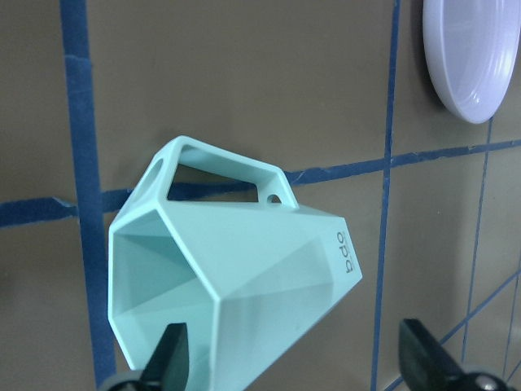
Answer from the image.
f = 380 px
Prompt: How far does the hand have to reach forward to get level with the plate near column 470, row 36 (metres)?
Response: Approx. 0.253 m

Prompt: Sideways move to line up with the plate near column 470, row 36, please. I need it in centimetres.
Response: Right by 20.0 cm

